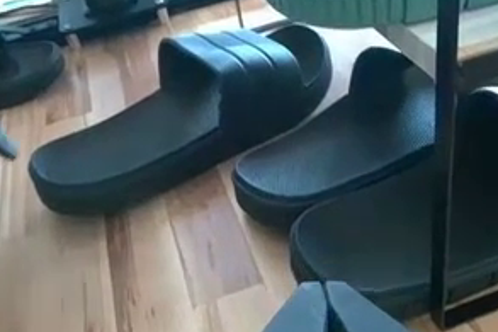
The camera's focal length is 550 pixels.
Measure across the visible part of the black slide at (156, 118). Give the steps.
Physical span ≈ 26.3 cm
Edges: (33, 179), (320, 38)
Apparent span = √((320 - 33)² + (179 - 38)²) = 320 px
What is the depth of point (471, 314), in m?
0.282
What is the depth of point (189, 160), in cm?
39.7
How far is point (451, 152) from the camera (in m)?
0.224
